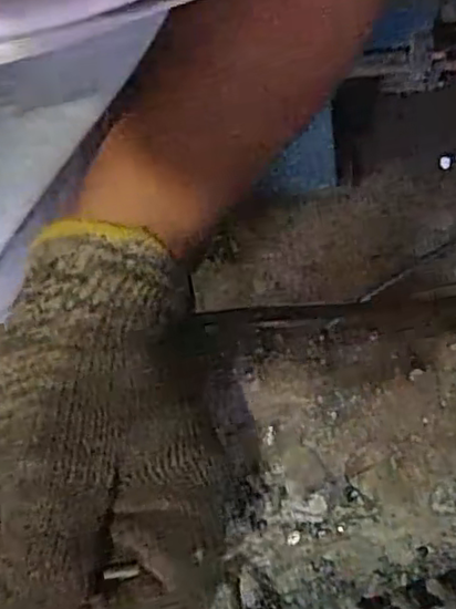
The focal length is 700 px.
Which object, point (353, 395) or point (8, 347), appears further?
point (353, 395)

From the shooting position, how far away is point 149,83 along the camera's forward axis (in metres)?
0.284

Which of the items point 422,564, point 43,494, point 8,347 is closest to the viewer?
point 43,494

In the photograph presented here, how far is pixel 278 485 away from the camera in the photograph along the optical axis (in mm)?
305

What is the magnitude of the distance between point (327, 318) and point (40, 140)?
0.146 meters

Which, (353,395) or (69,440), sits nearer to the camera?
(69,440)

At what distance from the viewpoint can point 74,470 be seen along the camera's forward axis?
215 mm

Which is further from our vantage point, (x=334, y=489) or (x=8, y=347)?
(x=334, y=489)

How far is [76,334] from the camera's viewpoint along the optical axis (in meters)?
0.234

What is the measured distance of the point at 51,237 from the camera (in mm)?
251

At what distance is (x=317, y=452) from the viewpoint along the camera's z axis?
0.310 meters

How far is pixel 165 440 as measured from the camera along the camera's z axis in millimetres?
233

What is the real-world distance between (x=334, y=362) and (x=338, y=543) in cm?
8.1

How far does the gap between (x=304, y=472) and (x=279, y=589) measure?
0.170 ft

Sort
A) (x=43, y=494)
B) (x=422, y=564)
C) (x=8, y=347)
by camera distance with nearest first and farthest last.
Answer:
(x=43, y=494), (x=8, y=347), (x=422, y=564)

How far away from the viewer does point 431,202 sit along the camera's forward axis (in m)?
1.367

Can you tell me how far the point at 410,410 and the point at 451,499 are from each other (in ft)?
0.145

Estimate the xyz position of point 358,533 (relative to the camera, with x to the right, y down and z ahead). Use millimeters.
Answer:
(58, 102, 301)

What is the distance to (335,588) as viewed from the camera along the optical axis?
0.295 m

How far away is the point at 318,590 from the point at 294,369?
0.098 meters

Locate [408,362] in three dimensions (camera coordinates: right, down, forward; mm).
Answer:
(84, 27, 316)

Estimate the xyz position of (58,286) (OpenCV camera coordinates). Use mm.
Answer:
(-57, -6, 243)
